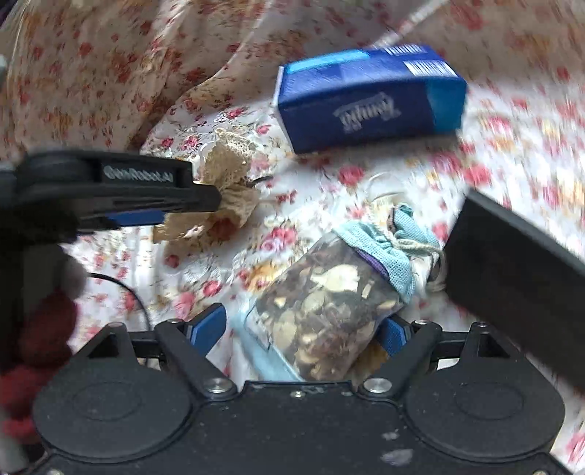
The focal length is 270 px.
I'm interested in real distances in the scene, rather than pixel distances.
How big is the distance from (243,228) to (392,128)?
148mm

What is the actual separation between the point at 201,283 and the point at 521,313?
210 millimetres

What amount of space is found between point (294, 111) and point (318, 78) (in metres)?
0.038

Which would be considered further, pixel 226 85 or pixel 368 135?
pixel 226 85

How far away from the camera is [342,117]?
20.0 centimetres

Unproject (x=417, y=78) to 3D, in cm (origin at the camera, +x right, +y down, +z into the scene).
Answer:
(8.9, -12.2, 16.7)

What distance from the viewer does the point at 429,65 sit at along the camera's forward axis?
0.171 m

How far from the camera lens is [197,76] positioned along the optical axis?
331mm

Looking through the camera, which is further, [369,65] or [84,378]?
[369,65]

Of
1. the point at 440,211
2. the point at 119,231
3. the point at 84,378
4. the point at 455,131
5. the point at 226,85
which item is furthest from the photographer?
the point at 226,85

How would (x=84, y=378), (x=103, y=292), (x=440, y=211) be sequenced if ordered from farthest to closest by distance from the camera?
(x=103, y=292), (x=440, y=211), (x=84, y=378)

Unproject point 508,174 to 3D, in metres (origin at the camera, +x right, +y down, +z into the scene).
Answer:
(0.174, -0.055, 0.174)

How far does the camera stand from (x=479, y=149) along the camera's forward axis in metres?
0.193

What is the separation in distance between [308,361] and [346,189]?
142mm

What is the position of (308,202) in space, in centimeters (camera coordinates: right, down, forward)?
(0.7, -2.9, 21.1)

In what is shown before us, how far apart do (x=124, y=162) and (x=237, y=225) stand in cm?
12.9

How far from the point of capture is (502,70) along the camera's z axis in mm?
226

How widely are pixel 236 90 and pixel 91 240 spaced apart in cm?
27.6

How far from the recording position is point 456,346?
0.079 meters

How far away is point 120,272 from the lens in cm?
23.4

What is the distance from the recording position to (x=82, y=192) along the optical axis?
0.222 ft

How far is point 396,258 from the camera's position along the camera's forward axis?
111 millimetres

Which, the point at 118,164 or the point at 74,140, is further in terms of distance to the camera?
the point at 74,140
